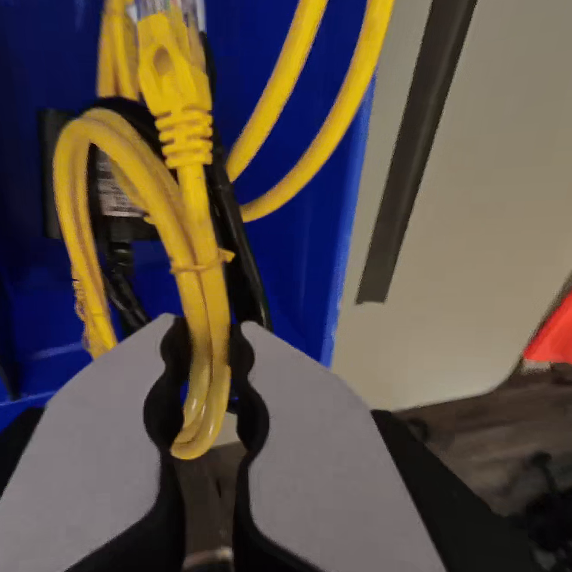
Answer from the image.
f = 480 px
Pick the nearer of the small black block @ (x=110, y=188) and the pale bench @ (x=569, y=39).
small black block

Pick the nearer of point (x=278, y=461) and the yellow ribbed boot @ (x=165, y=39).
point (x=278, y=461)

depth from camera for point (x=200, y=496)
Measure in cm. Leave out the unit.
125.8

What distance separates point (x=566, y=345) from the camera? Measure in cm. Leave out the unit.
163.6

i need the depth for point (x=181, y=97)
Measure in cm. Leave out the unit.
11.5

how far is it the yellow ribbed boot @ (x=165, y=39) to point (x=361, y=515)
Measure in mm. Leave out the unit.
105

